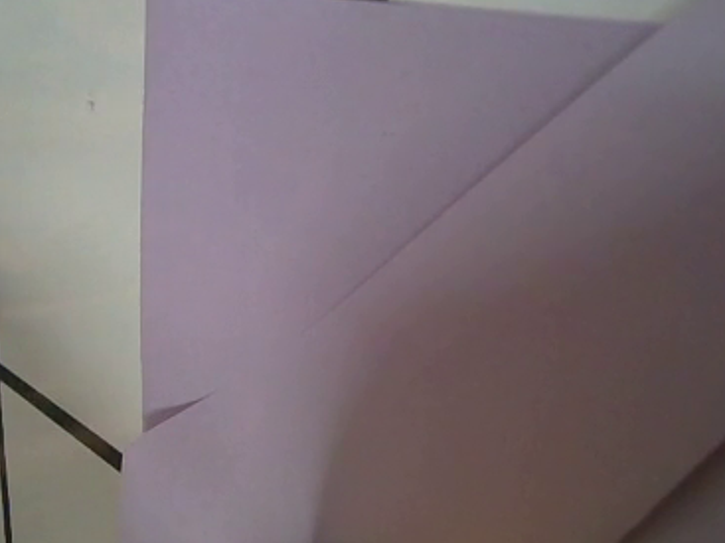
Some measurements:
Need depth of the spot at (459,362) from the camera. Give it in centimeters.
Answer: about 7.6 centimeters
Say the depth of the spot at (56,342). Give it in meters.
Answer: about 0.136 meters
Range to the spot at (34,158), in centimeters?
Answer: about 13.1 centimeters
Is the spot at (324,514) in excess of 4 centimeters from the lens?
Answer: yes
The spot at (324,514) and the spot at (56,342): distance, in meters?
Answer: about 0.069 meters
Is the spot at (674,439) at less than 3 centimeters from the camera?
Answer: no
